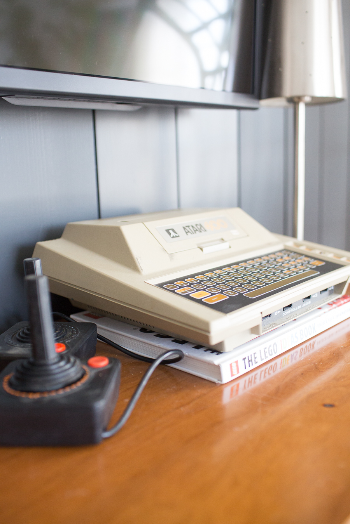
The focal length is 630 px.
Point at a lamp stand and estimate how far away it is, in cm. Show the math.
Location: (299, 170)
Opposite edges: (299, 239), (300, 101)
Span in the image = √((300 - 299)² + (239 - 101)²) = 138 px
True span ≈ 19.4 cm
Depth = focal length × true span / span in the image = 630 × 19.4 / 138 = 88.6 cm
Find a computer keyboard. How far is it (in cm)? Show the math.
Location: (247, 279)
Opposite edges: (158, 285), (339, 265)
Span in the image = √((339 - 158)² + (285 - 265)²) = 182 px
True span ≈ 18.9 cm
Depth = focal length × true span / span in the image = 630 × 18.9 / 182 = 65.4 cm
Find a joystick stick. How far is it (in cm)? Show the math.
Location: (43, 348)
Opposite edges: (34, 275), (46, 390)
Span in the image = √((46 - 34)² + (390 - 275)²) = 116 px
True span ≈ 9.5 cm
Depth = focal length × true span / span in the image = 630 × 9.5 / 116 = 51.6 cm
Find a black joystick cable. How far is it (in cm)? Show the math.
Location: (139, 390)
Opposite edges: (105, 437), (172, 349)
Span in the image = √((172 - 105)² + (437 - 349)²) = 111 px
True span ≈ 9.5 cm
Depth = focal length × true span / span in the image = 630 × 9.5 / 111 = 53.9 cm
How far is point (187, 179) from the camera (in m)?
0.918
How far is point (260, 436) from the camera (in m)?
0.516
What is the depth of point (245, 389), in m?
0.574
